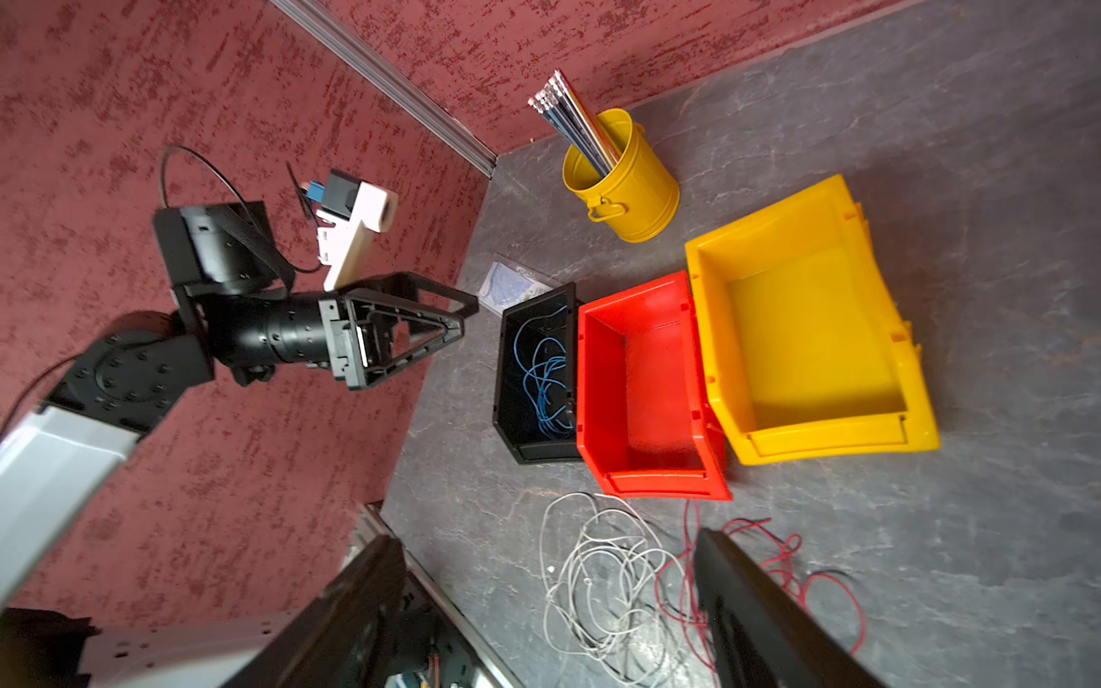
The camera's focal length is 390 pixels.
**Question:** 0.09 m wide hole, the rigid red bin at pixel (651, 445) pass or not
Return a boolean.
**Answer:** false

**Question:** Checking: how far is the yellow bin at pixel (632, 199) from the rigid red bin at pixel (651, 445) (meters)?
**Answer:** about 0.250 m

